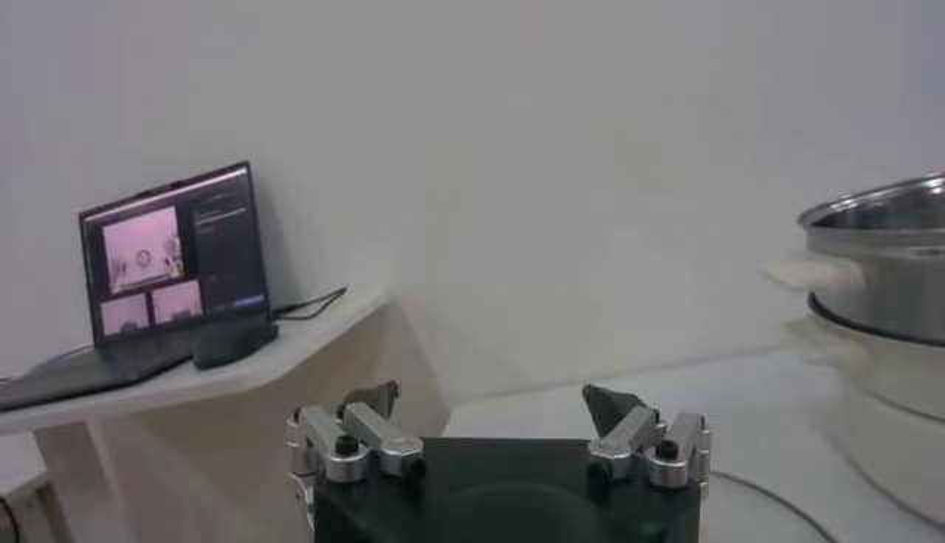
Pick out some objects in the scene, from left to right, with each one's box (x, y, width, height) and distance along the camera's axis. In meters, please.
black laptop: [0, 162, 270, 250]; 0.787 m
white shelf: [0, 289, 390, 146]; 0.546 m
black computer mouse: [193, 317, 86, 52]; 0.508 m
silver metal steamer pot: [762, 174, 183, 171]; 0.327 m

